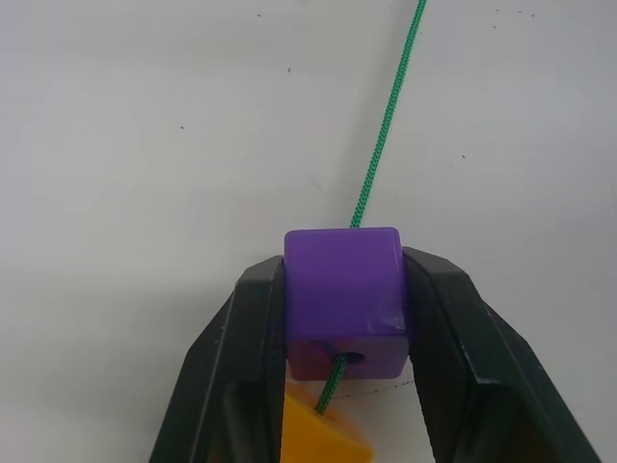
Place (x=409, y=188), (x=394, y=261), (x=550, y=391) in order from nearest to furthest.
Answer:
(x=550, y=391)
(x=394, y=261)
(x=409, y=188)

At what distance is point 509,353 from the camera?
6.2 cm

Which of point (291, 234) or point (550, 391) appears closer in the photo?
point (550, 391)

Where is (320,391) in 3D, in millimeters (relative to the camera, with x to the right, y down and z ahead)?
(3, 42, 99)

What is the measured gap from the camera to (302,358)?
0.293 ft

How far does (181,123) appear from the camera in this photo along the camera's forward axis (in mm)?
139

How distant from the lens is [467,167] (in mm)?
121

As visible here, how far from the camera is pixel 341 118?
0.429 ft

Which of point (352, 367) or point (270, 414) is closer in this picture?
point (270, 414)

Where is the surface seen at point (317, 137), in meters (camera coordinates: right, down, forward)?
(0.003, -0.032, 0.130)

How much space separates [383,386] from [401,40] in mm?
118

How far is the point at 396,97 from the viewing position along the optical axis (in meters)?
0.13

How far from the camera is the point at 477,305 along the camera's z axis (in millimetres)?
68

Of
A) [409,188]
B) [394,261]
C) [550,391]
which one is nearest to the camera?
[550,391]

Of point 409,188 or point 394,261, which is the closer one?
point 394,261

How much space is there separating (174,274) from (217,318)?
5.0cm

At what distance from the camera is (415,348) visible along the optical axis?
0.08m

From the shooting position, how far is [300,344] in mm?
83

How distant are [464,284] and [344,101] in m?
0.08

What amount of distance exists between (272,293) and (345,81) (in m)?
0.09

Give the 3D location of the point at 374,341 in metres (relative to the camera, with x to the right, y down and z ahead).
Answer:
(0.014, 0.024, 0.082)

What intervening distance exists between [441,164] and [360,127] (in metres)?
0.03
